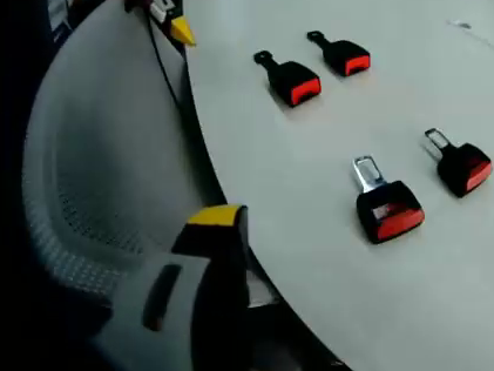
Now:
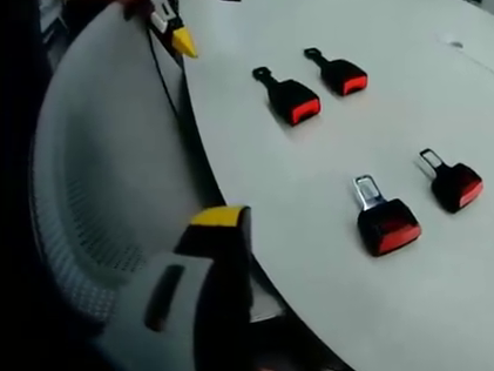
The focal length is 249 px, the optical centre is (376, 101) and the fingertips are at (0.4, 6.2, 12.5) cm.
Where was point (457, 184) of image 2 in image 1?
[464, 166]
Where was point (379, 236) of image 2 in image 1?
[378, 221]
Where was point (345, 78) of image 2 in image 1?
[347, 58]
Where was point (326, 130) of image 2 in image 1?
[327, 111]
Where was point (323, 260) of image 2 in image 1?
[319, 247]
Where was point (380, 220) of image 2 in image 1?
[380, 204]
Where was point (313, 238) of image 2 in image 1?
[310, 224]
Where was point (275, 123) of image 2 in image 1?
[274, 105]
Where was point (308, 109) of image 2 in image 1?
[308, 90]
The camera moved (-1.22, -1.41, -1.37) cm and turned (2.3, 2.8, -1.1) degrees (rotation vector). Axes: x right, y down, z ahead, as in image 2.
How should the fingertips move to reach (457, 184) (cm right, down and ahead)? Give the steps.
In image 1: (464, 166)
Lens distortion: small
Corrected for the turn = (464, 166) rotated by (-2.3, -2.8, 1.1) degrees = (450, 177)
Disparity in x = 450 - 457 = -7 px, too small to triangulate
Depth by eye ≈ 25.5 cm
Right of the camera ≈ 8.9 cm
Down from the camera ≈ 9.2 cm
Offset = (right, down, depth) - fingertips = (8.9, 9.2, 25.5) - (0.4, 6.2, 12.5) = (8.5, 3.0, 13.0) cm
Would closing now pinch that exact spot? no
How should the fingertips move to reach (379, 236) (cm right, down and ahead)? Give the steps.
In image 1: (378, 221)
Lens distortion: noticeable, but triangulation still works here
Corrected for the turn = (378, 221) rotated by (-2.3, -2.8, 1.1) degrees = (363, 234)
Disparity in x = 363 - 379 = -16 px
Pixels from centre = 363 - 376 = -13 px
Depth = (focal length × move right - pixels from centre × move ahead) / disparity = (249 × (-1.22) - (-13) × (-1.37)) / (-16) = (-303.78 - 17.81) / (-16) = -321.59 / (-16) = 20.1 cm
Right of the camera ≈ 0.3 cm
Down from the camera ≈ 12.1 cm
Offset = (right, down, depth) - fingertips = (0.3, 12.1, 20.1) - (0.4, 6.2, 12.5) = (-0.1, 5.9, 7.6) cm
Would closing now pinch that exact spot? no
